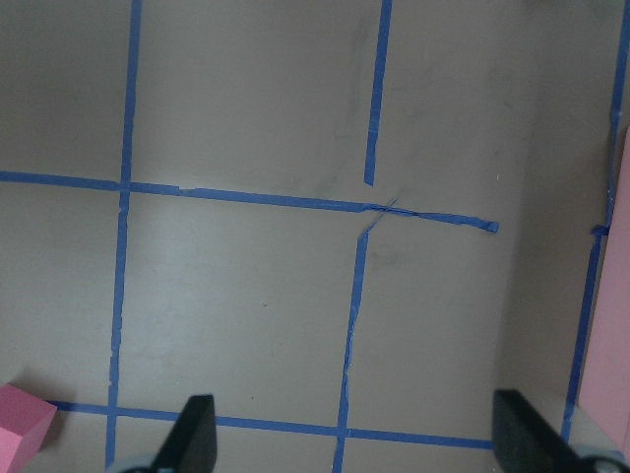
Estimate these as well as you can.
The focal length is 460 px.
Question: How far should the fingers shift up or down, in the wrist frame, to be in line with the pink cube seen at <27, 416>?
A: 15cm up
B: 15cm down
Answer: B: 15cm down

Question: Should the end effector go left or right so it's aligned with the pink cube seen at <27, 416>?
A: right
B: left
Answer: B: left

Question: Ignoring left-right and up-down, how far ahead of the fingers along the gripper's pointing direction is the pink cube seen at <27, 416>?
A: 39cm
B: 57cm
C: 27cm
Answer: C: 27cm

